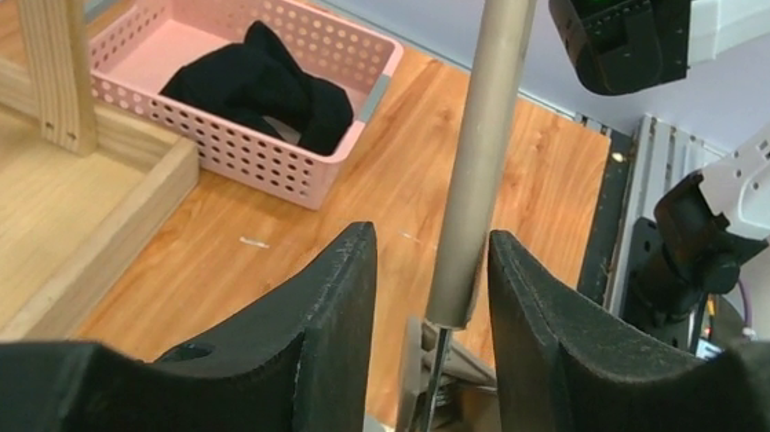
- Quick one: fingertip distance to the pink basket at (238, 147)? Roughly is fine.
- 419 mm
